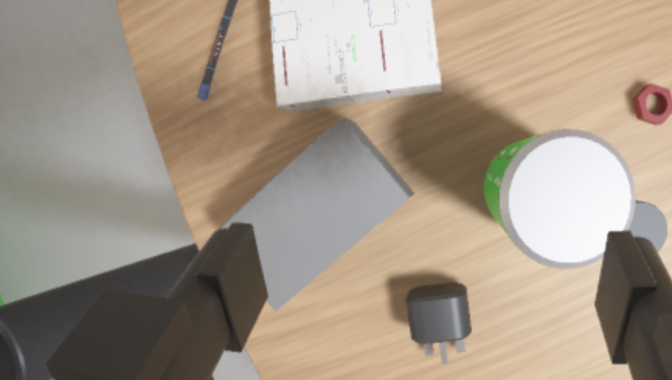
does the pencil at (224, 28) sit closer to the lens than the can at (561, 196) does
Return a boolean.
false

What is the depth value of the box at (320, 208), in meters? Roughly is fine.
0.32 m

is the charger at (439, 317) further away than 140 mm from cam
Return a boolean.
true

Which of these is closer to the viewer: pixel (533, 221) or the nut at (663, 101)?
pixel (533, 221)

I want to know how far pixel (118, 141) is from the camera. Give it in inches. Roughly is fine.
57 in

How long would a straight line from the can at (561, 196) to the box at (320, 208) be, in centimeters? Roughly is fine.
15 cm

